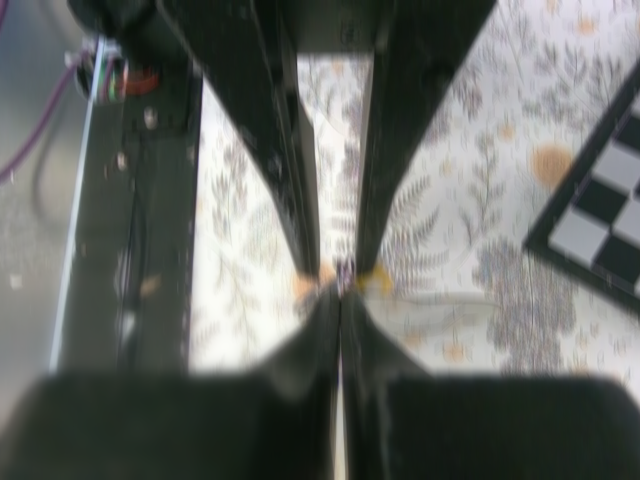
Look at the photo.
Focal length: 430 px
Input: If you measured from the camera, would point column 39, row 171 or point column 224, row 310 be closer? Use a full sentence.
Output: Of point column 39, row 171 and point column 224, row 310, nearest the camera position is point column 224, row 310.
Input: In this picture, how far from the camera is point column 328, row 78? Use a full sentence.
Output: The camera sees point column 328, row 78 at a depth of 17.5 inches.
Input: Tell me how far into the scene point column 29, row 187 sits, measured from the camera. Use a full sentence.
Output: The range from the camera to point column 29, row 187 is 18.4 inches.
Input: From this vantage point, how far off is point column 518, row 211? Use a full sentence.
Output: The range from the camera to point column 518, row 211 is 14.5 inches.
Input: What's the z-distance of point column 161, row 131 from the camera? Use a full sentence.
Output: From the viewpoint of this photo, point column 161, row 131 is 17.9 inches away.
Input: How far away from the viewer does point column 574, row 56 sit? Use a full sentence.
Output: Point column 574, row 56 has a depth from the camera of 15.9 inches.
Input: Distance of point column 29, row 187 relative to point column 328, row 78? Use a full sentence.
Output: The distance from point column 328, row 78 to point column 29, row 187 is 13.1 inches.
